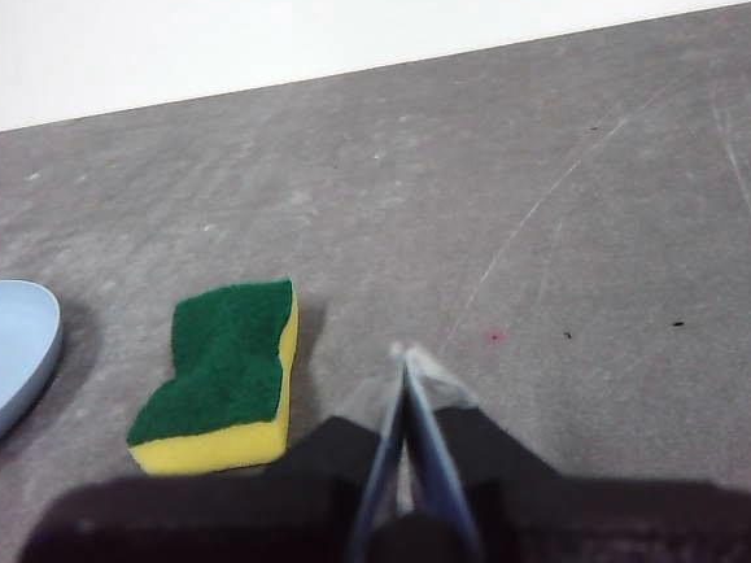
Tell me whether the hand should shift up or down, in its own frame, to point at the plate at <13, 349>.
For pointing at the plate at <13, 349>, the required vertical shift in the gripper's own frame is down.
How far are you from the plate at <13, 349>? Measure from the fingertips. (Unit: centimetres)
Distance from the claw tips to the plate at <13, 349> is estimated at 34.7 centimetres.
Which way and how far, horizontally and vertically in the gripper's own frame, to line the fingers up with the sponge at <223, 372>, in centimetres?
The sideways and vertical offset from the gripper's axis to the sponge at <223, 372> is 8.4 centimetres to the left and 7.9 centimetres down.
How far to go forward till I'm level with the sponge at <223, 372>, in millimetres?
The axial distance from the jaws to the sponge at <223, 372> is 118 millimetres.
